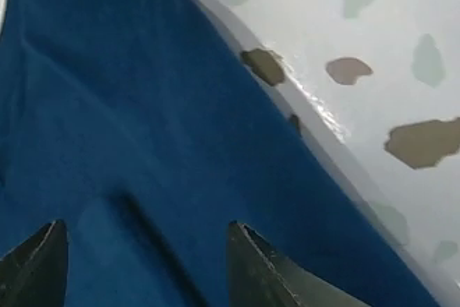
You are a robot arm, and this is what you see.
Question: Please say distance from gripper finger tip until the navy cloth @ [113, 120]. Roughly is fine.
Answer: ~9 cm

